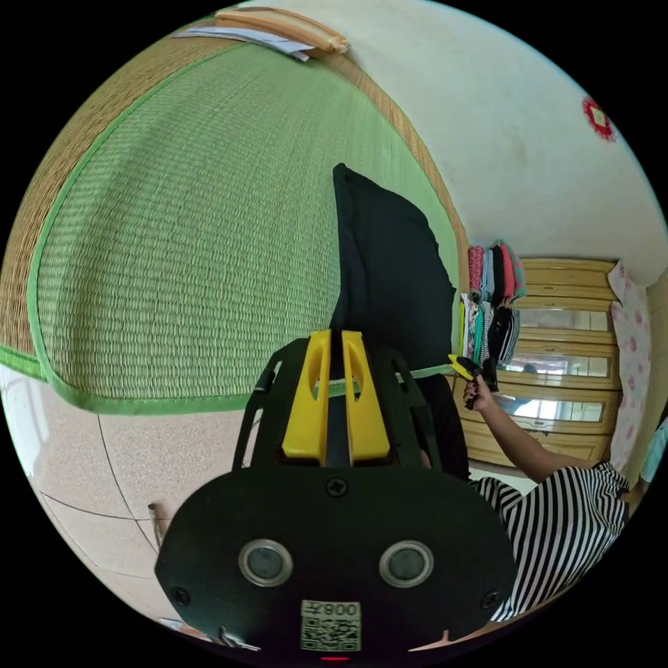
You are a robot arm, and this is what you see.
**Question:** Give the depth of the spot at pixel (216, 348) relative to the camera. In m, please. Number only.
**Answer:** 0.136

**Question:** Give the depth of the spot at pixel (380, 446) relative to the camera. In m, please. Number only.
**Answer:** 0.063

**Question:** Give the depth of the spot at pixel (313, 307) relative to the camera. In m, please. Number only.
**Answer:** 0.207

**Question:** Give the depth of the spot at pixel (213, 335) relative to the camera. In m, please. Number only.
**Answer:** 0.134

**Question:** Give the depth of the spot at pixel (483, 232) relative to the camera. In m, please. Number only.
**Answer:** 1.063

